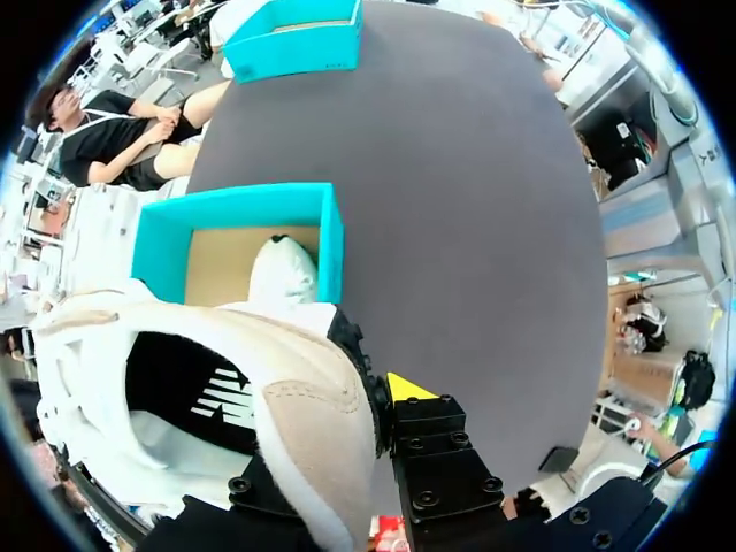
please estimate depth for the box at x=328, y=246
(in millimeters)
Somewhere near 231 mm.
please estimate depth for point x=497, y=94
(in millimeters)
Somewhere near 414 mm.
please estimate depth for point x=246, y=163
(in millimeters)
Somewhere near 382 mm.
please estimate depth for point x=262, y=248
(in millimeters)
Somewhere near 309 mm.
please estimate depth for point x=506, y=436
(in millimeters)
Somewhere near 352 mm.
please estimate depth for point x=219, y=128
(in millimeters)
Somewhere near 390 mm.
